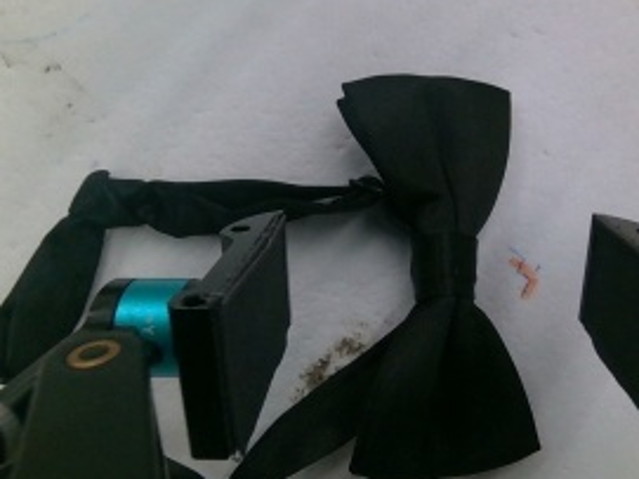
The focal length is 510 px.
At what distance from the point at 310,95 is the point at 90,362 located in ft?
0.338

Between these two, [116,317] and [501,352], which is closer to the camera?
[116,317]

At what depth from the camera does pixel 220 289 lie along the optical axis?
7.5cm

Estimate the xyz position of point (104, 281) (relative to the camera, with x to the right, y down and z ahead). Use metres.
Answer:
(-0.057, 0.011, 0.147)

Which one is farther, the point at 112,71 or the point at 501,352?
the point at 112,71

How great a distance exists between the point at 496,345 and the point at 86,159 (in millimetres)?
125

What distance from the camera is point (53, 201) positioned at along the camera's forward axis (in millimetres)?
155

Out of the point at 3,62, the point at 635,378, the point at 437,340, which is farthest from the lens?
the point at 3,62

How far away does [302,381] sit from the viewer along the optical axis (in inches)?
5.24

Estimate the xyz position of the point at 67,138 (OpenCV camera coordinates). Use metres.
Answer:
(-0.073, -0.030, 0.159)

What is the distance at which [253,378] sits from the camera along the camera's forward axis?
0.083 meters

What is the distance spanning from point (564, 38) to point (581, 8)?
12 millimetres

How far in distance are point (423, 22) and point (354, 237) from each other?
0.227 ft

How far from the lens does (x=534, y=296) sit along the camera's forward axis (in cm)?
12.8

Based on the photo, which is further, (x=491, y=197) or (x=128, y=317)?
(x=491, y=197)

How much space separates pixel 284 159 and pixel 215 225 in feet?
0.089

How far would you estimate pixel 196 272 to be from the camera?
14.4cm

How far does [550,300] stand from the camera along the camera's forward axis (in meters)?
0.127

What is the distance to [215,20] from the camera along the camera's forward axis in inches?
6.31

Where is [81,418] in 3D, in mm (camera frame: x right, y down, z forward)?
(-25, 19, 59)

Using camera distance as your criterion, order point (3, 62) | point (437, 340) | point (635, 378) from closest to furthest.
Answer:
point (635, 378)
point (437, 340)
point (3, 62)

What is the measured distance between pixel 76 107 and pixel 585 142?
149mm

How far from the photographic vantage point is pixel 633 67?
0.137 m
